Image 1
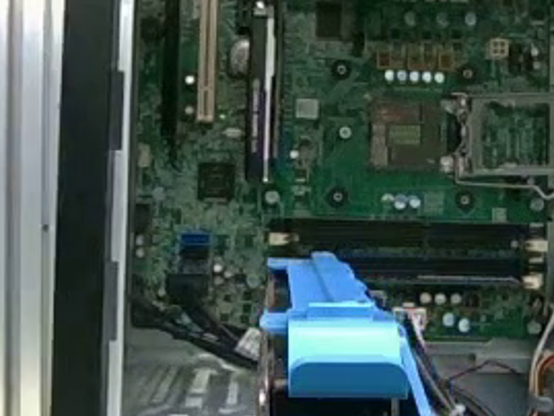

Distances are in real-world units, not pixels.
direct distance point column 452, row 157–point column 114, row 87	229 mm
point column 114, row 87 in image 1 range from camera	325 mm
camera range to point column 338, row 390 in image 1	117 mm
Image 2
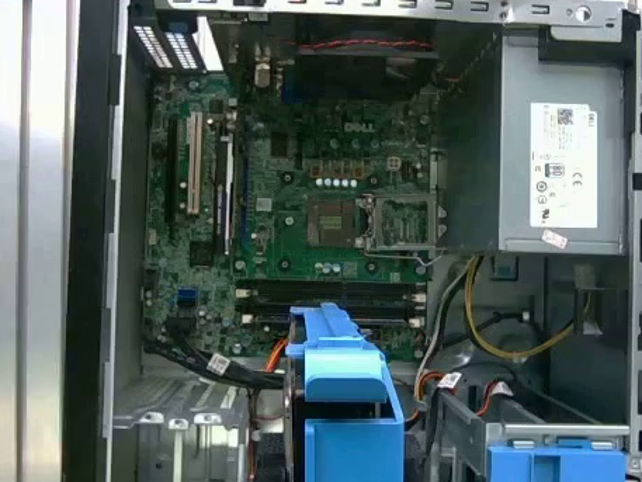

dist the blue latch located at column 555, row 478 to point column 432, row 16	286 mm
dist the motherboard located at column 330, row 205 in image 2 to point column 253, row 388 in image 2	167 mm
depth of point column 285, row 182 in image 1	480 mm
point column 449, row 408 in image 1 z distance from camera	423 mm
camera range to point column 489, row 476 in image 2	334 mm
